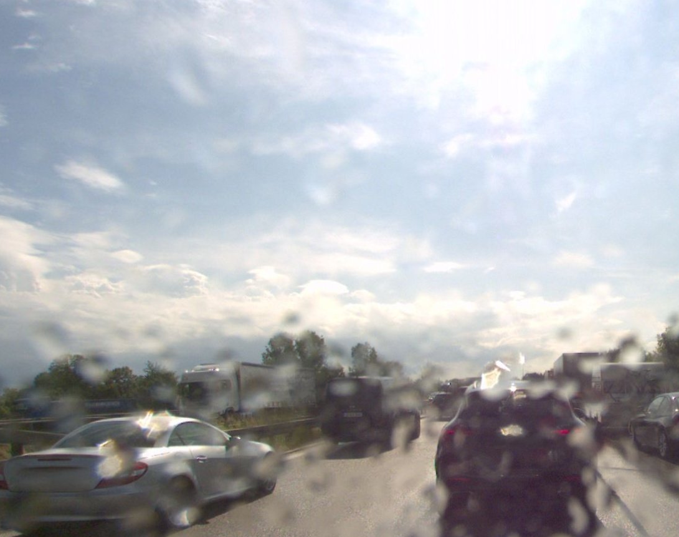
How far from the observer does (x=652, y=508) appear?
21.1 ft

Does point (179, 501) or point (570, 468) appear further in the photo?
point (179, 501)

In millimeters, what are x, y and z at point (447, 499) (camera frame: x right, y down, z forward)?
(1092, 2358, 6022)

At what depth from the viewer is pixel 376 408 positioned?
15.7 metres

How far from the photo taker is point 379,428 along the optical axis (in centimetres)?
1555

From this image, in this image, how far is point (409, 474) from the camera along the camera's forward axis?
10804 mm

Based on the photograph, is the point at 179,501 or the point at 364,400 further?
the point at 364,400

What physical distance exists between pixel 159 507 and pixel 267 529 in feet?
3.71

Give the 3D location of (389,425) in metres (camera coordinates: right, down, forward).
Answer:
(1.29, 4.02, 15.83)

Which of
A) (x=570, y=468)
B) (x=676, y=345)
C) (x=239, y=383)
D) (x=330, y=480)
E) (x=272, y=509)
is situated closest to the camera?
(x=570, y=468)

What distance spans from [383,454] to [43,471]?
9534mm

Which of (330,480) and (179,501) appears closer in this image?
(179,501)

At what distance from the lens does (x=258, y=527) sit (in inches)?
279

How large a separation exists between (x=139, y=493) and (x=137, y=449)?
572 mm

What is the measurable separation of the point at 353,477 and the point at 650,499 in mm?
5447

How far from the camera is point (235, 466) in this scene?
8.56m

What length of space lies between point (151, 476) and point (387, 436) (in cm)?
956

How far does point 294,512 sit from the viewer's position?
308 inches

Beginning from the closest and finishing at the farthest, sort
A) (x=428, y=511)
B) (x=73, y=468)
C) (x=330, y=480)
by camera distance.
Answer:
(x=73, y=468), (x=428, y=511), (x=330, y=480)

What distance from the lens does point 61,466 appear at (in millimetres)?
6675

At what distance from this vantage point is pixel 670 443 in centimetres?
1051

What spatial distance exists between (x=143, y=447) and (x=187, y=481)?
2.43 feet

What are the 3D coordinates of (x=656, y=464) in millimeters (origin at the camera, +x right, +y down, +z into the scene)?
(5974, 3605, 10149)
